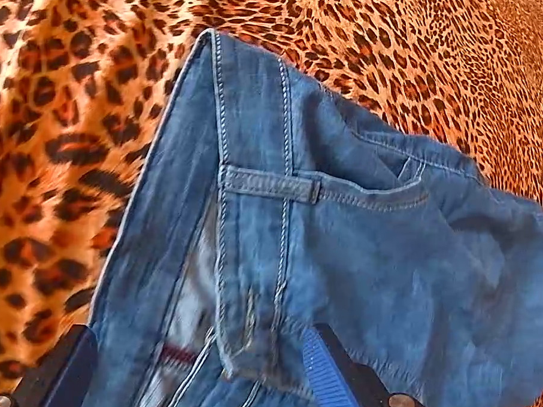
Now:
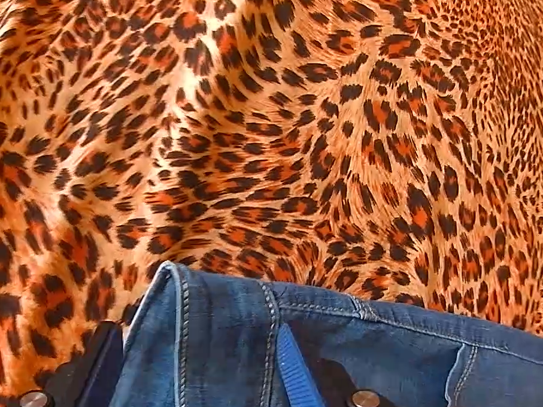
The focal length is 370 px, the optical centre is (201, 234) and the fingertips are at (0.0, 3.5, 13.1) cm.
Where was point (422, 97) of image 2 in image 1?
out of view
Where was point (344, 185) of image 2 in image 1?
[310, 23]
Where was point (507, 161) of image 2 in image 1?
[427, 37]
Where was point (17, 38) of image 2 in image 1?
out of view
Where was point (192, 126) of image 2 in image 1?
out of view
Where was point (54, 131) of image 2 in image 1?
out of view
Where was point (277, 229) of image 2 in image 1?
[270, 38]
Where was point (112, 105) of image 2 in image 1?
out of view
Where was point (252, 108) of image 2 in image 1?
out of view
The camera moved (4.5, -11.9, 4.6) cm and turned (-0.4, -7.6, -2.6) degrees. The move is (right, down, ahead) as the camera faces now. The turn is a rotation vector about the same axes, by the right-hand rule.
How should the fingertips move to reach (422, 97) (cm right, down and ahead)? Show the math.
In image 1: out of view, so can't triangulate
Depth ~ 16.2 cm
Right of the camera ~ 11.9 cm
Down from the camera ~ -7.4 cm
Offset = (right, down, depth) - fingertips = (11.9, -7.4, 16.2) - (0.0, 3.5, 13.1) = (11.9, -10.9, 3.1) cm
Between the fingers? no
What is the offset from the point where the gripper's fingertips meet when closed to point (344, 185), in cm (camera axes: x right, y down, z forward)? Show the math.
In image 1: (310, 23)
Lens distortion: too large to triangulate
Depth ~ 15.5 cm
Right of the camera ~ 6.4 cm
Down from the camera ~ -2.2 cm
Offset = (right, down, depth) - fingertips = (6.4, -2.2, 15.5) - (0.0, 3.5, 13.1) = (6.4, -5.7, 2.4) cm
Between the fingers? no
